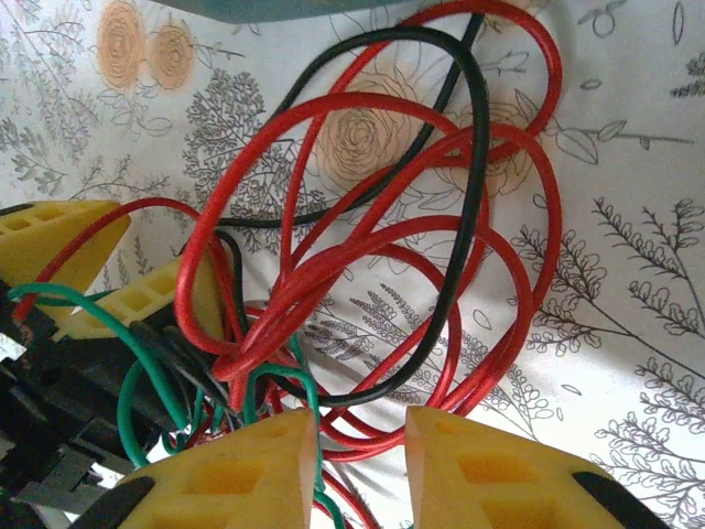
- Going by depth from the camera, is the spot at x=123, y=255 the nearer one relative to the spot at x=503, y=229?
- No.
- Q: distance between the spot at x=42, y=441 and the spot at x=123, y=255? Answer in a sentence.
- The 3D distance between the spot at x=42, y=441 and the spot at x=123, y=255 comes to 4.4 inches.
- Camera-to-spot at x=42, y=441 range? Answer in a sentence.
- Along the camera's viewing axis, the spot at x=42, y=441 is 5.3 inches out.
